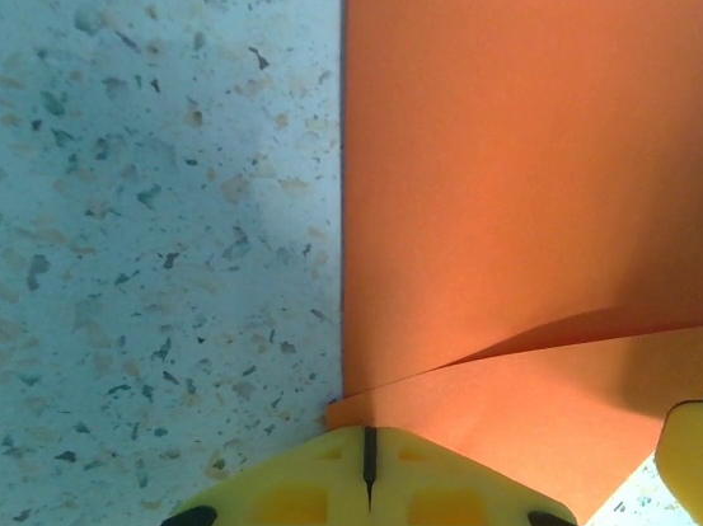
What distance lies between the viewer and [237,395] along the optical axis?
0.273 ft

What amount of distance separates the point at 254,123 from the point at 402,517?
5.8cm

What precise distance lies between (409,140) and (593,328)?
2.39 inches

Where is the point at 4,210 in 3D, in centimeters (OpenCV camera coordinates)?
(-4.6, -0.7, 6.6)

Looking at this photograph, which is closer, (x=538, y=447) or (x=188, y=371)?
(x=188, y=371)

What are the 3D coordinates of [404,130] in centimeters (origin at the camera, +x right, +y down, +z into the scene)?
(0.9, -2.2, 8.2)

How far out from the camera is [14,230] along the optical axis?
0.219 ft

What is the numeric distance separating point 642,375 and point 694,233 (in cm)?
3.5

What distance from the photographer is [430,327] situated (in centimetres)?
9.3

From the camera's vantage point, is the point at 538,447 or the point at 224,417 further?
the point at 538,447

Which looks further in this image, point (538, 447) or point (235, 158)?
point (538, 447)

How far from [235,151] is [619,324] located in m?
0.09

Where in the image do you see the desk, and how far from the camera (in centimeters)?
[149,221], 7.2 centimeters

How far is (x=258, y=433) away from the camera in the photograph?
8.6 centimetres

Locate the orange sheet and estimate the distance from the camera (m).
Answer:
[556,197], 0.096 m

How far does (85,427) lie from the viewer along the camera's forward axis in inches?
2.99

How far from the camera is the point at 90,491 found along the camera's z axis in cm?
7.8

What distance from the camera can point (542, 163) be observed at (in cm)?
9.3

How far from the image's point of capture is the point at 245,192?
76mm
